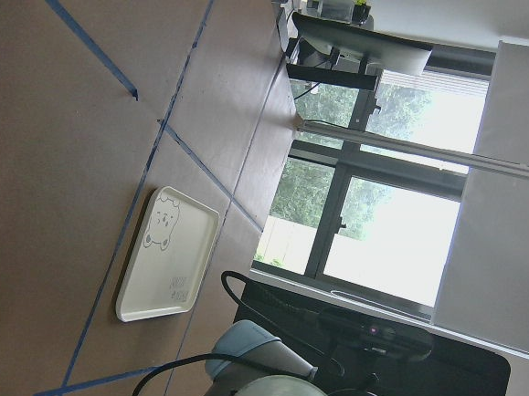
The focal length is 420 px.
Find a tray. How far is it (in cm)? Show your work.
Position in the image: (169, 259)
Edge pixels: (150, 317), (189, 197)
Apparent span = sqrt((189 - 150)^2 + (317 - 197)^2) = 126 px
Actual span: about 22.3 cm
Depth = focal length * actual span / apparent span = 420 * 22.3 / 126 = 74.3 cm
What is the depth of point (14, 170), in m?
0.40
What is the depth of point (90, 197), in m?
0.52
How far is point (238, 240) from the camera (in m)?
1.15
